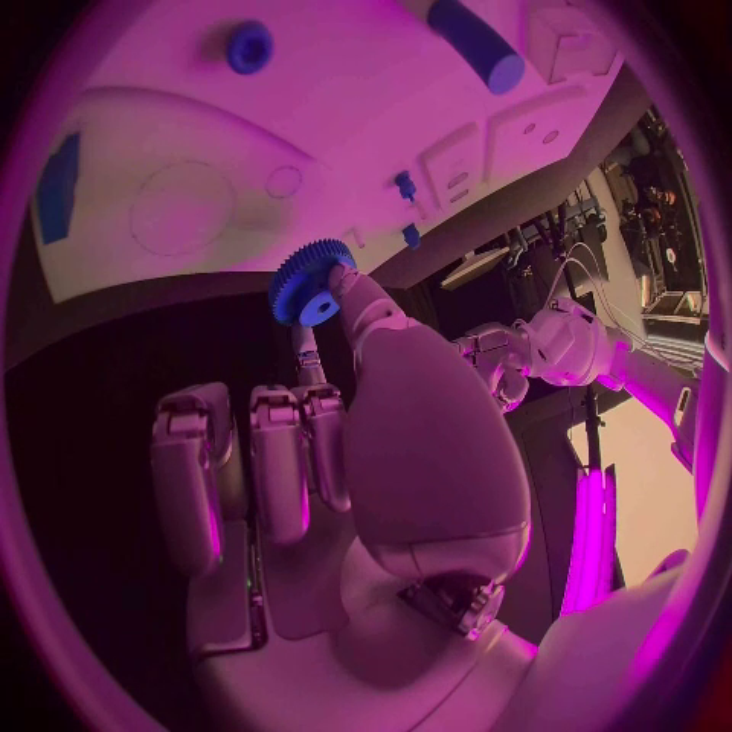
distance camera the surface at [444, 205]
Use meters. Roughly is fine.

I'd say 0.21 meters.

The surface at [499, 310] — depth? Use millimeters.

Approximately 2096 millimeters.

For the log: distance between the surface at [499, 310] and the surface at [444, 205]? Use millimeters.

approx 2472 millimeters

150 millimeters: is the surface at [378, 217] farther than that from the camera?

Yep.

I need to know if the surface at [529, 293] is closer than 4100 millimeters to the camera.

Yep.

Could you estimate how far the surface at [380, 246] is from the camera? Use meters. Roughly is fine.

Close to 0.28 meters.

